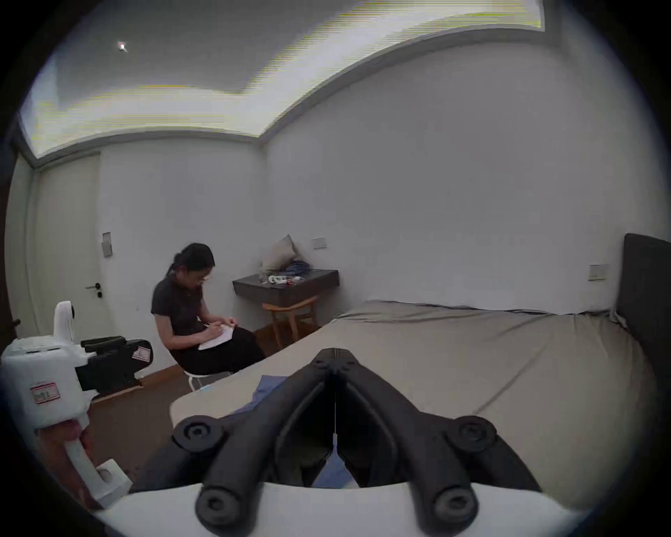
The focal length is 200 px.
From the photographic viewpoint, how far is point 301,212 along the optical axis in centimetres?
185.6

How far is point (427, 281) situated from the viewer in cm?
124.1

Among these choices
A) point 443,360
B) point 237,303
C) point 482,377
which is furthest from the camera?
point 237,303

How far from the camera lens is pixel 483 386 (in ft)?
1.572

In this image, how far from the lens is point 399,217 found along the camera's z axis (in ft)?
4.182

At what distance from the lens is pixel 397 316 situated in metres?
1.176

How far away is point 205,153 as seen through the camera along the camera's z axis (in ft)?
5.209

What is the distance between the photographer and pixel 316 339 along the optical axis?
1064 mm

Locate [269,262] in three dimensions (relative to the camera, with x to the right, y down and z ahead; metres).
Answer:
(-0.633, -0.065, 1.839)

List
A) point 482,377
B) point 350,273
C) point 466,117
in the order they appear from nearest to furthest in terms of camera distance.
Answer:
point 482,377 → point 466,117 → point 350,273

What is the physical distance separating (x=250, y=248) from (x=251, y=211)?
1.352ft

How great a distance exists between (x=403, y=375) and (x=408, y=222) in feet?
3.104

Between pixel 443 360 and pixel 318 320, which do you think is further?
pixel 318 320

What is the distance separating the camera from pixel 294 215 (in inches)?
75.73

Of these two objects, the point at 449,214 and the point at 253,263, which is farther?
the point at 253,263

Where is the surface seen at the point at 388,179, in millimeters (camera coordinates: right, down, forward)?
(364, -621, 1254)

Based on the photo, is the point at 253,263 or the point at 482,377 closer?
the point at 482,377

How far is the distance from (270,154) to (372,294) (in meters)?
1.920

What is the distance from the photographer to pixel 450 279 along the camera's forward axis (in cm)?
113.7

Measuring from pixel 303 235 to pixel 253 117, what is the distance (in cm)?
144.0

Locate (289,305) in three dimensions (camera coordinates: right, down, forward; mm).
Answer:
(-323, 251, 1355)

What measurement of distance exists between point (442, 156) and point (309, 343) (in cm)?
135.7

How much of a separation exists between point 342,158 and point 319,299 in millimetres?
1316
